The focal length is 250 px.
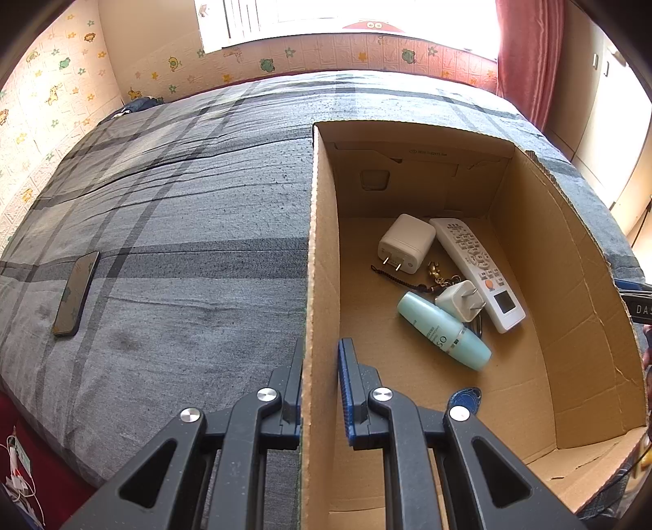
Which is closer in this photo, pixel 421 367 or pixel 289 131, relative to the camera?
pixel 421 367

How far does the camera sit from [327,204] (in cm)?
15.0

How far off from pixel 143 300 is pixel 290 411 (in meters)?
0.248

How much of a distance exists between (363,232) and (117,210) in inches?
17.52

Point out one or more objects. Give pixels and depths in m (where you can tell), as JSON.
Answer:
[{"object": "curtain", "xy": [530, 57]}, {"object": "cardboard box", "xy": [322, 253]}, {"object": "pale teal bottle", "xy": [442, 330], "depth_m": 0.171}, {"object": "white remote control", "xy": [477, 269], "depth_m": 0.196}]

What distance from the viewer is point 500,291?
188 mm

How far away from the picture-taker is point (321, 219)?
0.127 m

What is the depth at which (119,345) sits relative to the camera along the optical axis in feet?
0.650

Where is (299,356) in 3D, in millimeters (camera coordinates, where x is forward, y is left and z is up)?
(95, 9, -29)

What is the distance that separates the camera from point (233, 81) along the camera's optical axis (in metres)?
0.939

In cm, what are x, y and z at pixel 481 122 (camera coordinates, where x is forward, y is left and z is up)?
(45.6, -41.7, 41.7)

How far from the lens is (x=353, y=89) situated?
0.551 m

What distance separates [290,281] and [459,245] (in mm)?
164

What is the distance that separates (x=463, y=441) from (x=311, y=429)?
4.7cm

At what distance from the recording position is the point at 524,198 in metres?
0.185

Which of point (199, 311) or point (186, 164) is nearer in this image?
point (199, 311)

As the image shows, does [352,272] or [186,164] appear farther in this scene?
[186,164]

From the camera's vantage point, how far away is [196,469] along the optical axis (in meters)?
0.049
